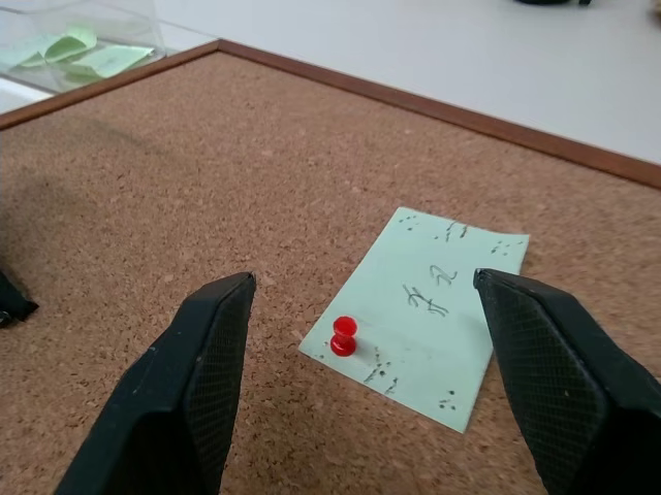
depth from camera for the red pushpin at (344, 337)
Answer:
around 11.4cm
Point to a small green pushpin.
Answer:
not in this picture
Camera-to-pixel (40, 281) range?
Answer:
around 14.5cm
